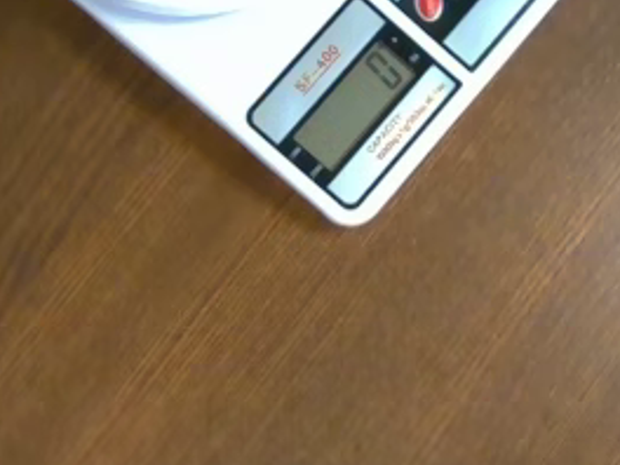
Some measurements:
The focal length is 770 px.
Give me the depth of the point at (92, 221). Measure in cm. I'd estimate 31.1 centimeters.
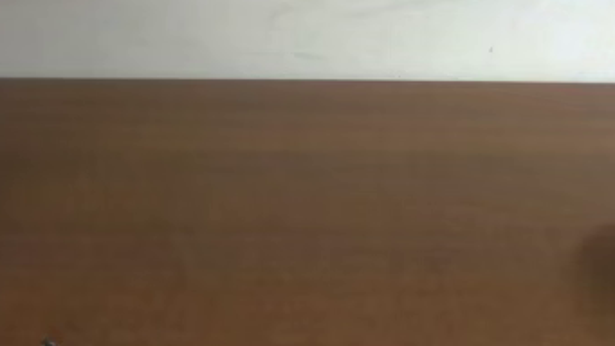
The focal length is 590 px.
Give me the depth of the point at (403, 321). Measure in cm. I'd estimate 32.1 centimeters.
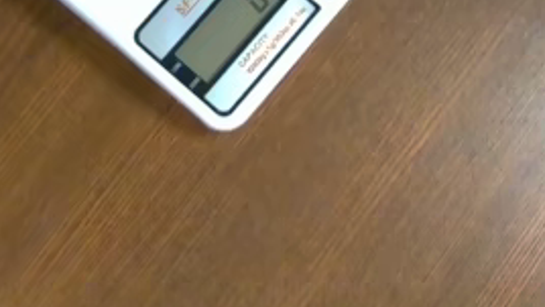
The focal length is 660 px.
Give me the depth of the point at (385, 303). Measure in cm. I'd estimate 30.8 centimeters.
